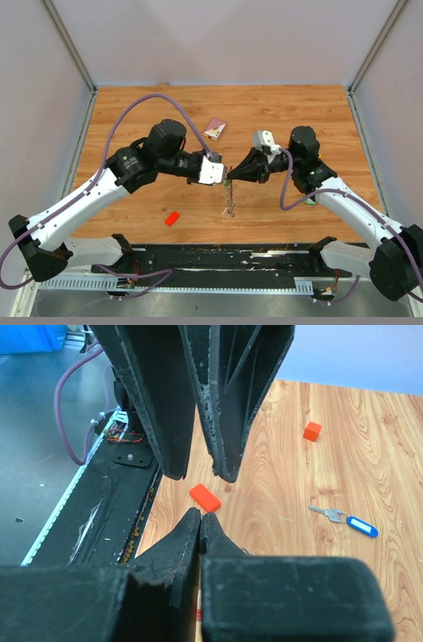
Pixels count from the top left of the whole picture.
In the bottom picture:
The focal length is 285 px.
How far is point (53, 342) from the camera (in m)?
0.705
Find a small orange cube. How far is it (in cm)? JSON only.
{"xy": [312, 431], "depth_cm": 54.2}
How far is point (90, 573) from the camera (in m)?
0.033
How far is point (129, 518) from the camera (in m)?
0.441
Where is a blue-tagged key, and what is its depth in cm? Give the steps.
Position in the image: (352, 521)
Edges: (347, 518), (377, 534)
Span in pixels = sqrt((377 - 347)**2 + (534 - 518)**2) = 34 px
True span ~ 4.9 cm
Depth = focal length * true span / span in pixels = 285 * 4.9 / 34 = 41.1 cm
